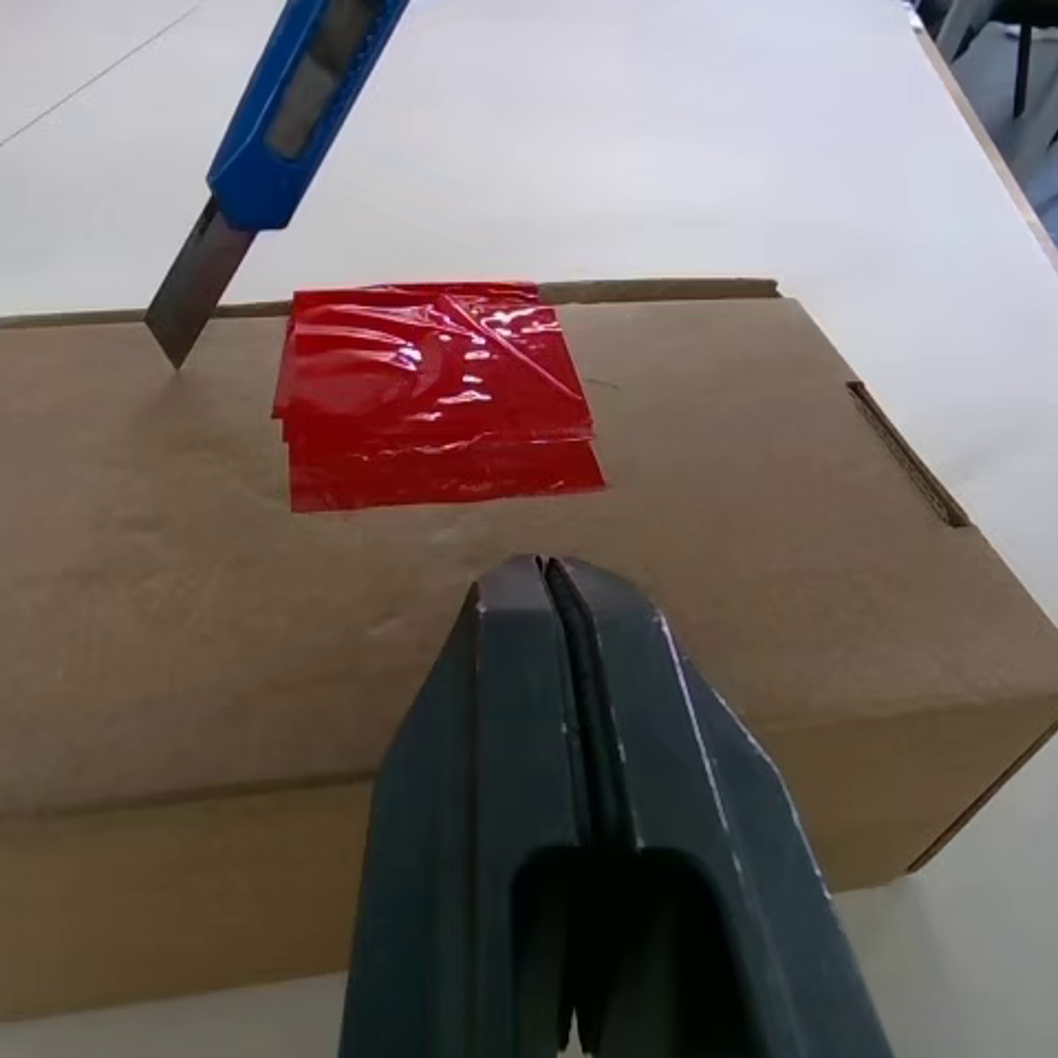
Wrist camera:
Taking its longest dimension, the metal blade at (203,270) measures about 2.3 centimetres.
